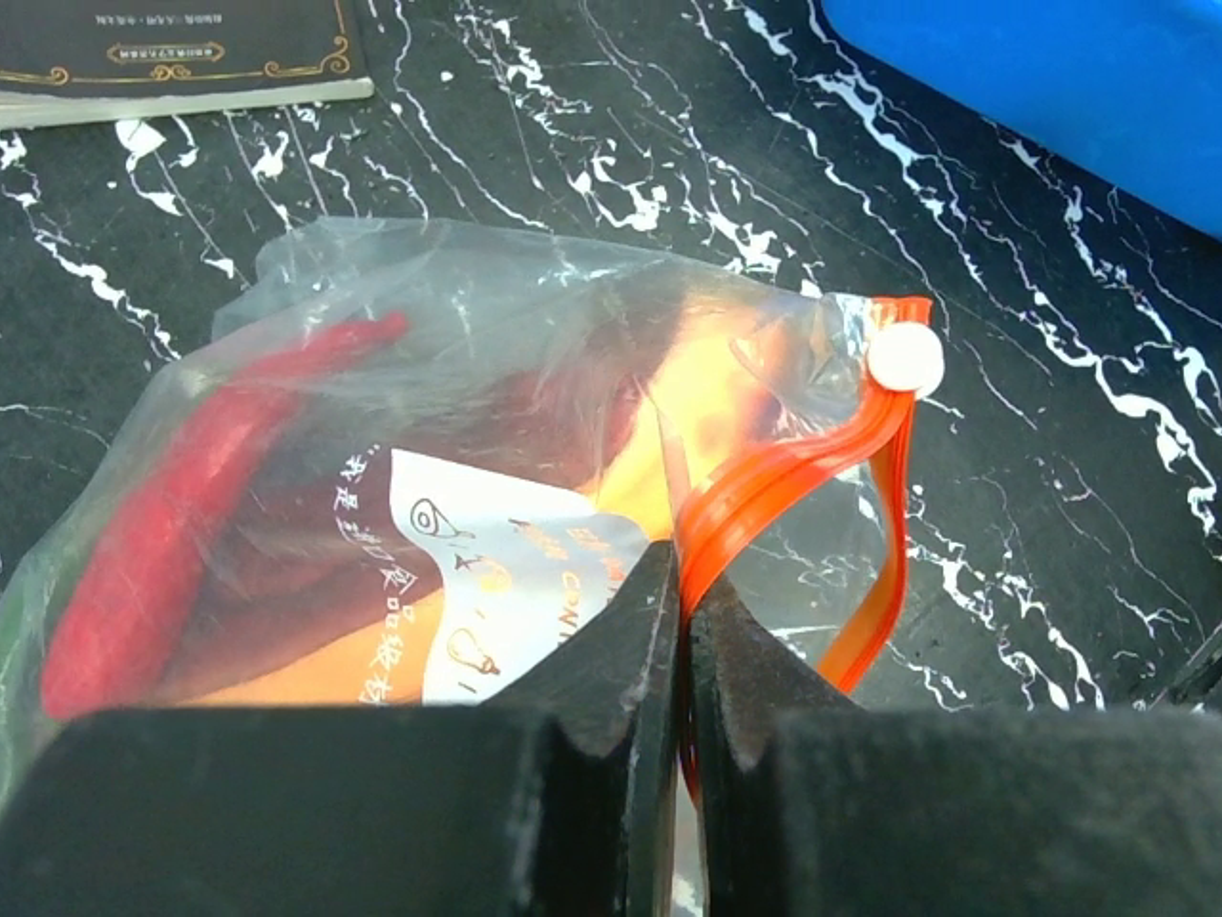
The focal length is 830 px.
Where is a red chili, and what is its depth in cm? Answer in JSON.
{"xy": [123, 621], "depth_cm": 27.3}
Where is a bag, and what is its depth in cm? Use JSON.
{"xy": [482, 405], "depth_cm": 31.3}
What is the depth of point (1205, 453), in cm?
40.8
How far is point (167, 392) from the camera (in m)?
0.297
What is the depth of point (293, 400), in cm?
29.9
